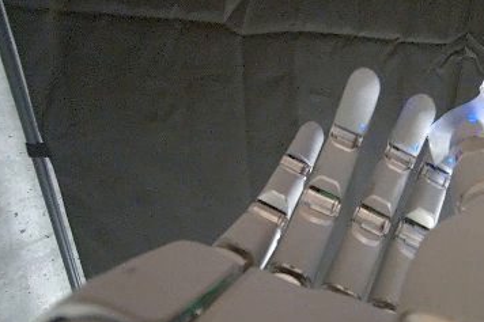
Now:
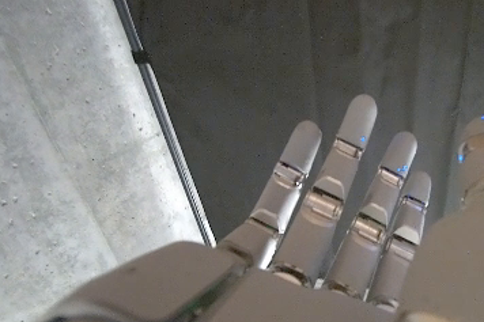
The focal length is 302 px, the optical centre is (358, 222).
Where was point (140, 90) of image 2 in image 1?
[31, 186]
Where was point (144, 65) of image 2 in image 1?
[41, 159]
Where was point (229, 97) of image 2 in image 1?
[148, 193]
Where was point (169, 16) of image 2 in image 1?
[82, 111]
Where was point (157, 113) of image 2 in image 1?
[50, 212]
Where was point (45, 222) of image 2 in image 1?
out of view
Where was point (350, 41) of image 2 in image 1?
[287, 142]
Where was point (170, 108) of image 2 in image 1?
[69, 205]
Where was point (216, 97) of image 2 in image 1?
[132, 193]
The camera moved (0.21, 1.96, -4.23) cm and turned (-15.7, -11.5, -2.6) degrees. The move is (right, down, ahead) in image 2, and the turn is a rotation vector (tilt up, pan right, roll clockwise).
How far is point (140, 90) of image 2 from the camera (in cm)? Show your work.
Same point in image 1: (31, 186)
Lens distortion: small, but non-square pixels can throw off triangulation
Depth: about 70.2 cm
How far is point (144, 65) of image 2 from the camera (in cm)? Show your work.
Same point in image 1: (41, 159)
Lens distortion: small, but non-square pixels can throw off triangulation
Depth: about 66.7 cm
